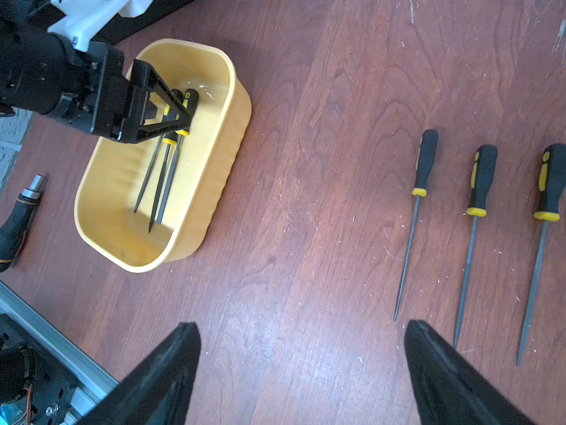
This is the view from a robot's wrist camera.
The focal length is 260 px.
Measure the sideways offset of the yellow storage box @ 190,64 from the jaws. Measure in mm. Answer in a sentence.
Answer: Measured left/right from the fingertips, the yellow storage box @ 190,64 sits 152 mm left.
After going 620 mm forward, am I still short of the yellow storage box @ 190,64?
Answer: No.
